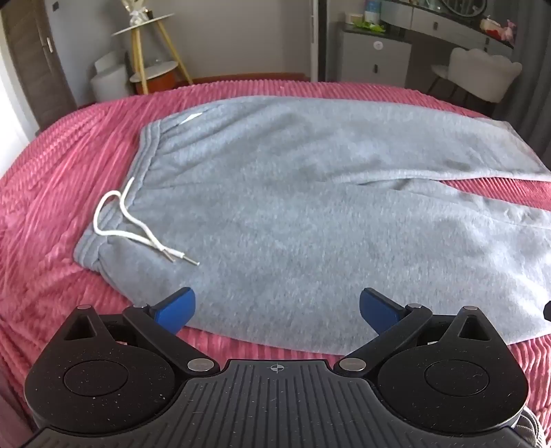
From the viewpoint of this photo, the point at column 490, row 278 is 23.8 centimetres away.
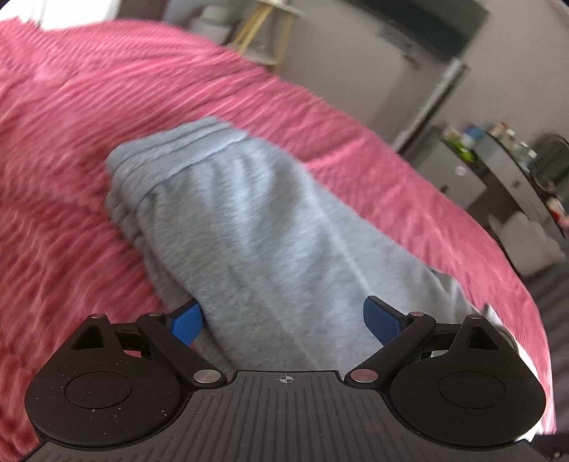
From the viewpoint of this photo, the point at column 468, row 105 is 121.7 centimetres away.
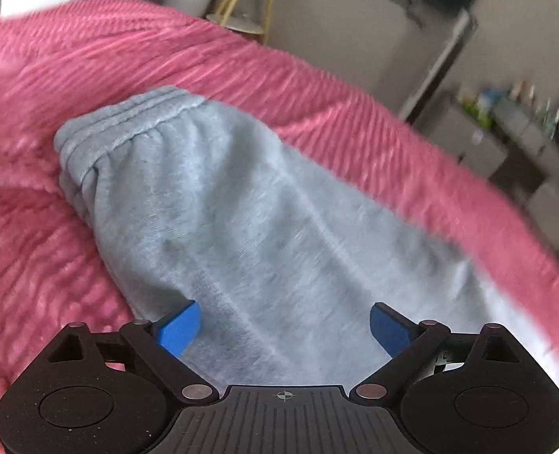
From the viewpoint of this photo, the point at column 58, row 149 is 16.7 centimetres away.
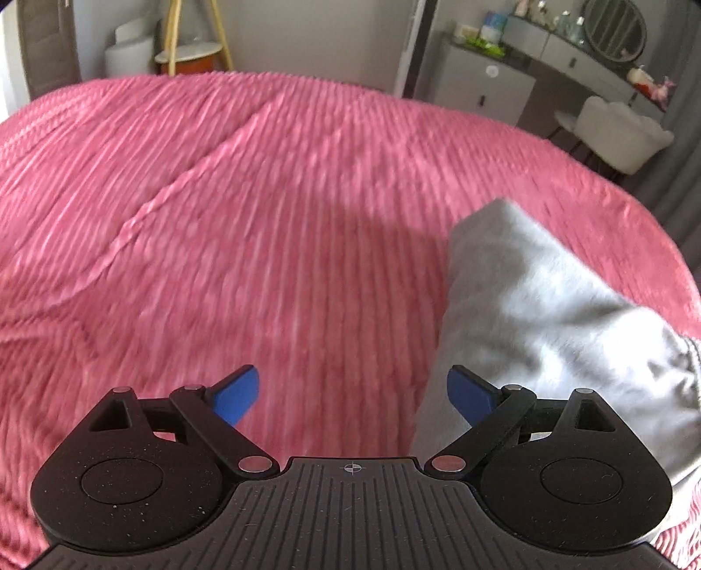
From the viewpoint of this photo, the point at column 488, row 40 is 107.1 centimetres away.
